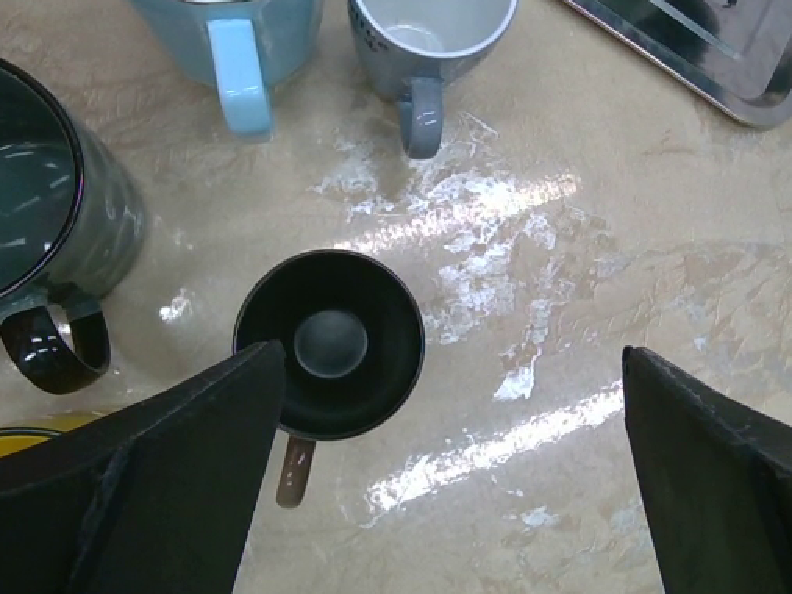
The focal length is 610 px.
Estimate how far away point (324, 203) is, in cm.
30.5
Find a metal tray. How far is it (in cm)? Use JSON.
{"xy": [744, 28], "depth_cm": 38.0}
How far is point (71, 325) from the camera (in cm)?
25.4
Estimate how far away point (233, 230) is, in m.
0.293
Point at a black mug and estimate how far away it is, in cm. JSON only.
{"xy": [28, 196], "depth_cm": 26.6}
